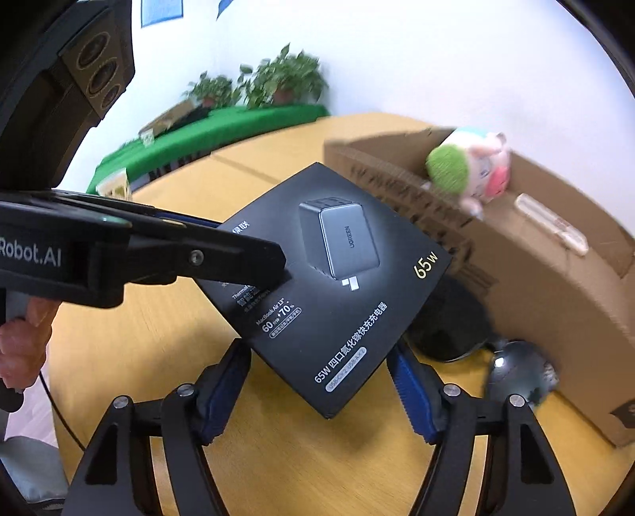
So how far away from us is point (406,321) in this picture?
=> approx. 10.2 cm
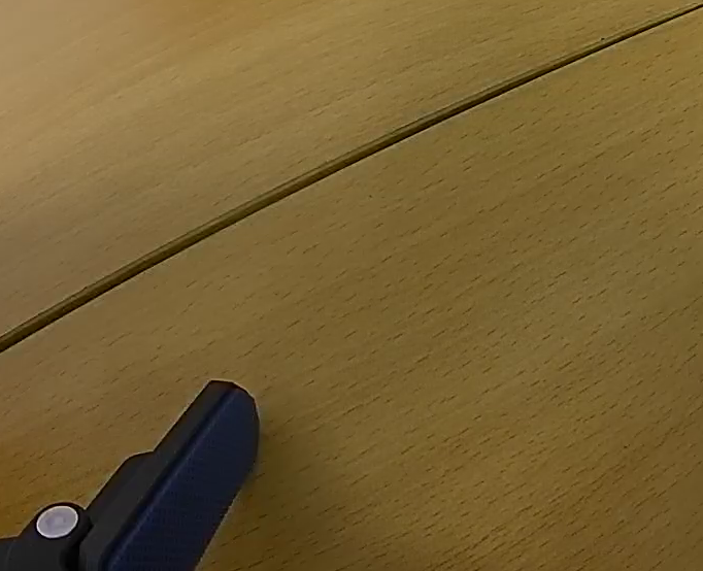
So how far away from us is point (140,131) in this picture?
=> approx. 18.6 cm
